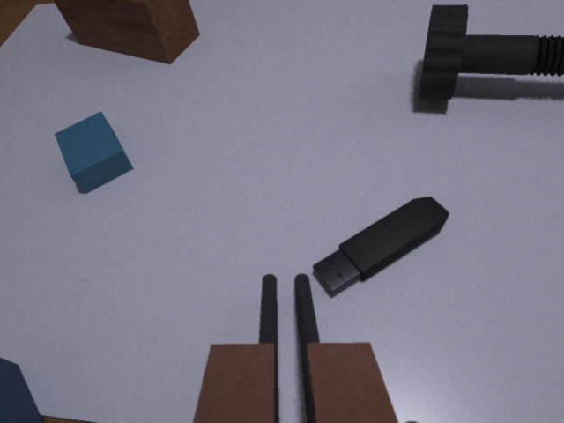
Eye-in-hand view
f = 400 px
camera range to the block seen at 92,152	18 cm
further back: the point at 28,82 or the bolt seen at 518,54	The point at 28,82
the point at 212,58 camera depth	24 cm
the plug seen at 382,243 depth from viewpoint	14 cm
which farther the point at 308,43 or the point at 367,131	The point at 308,43
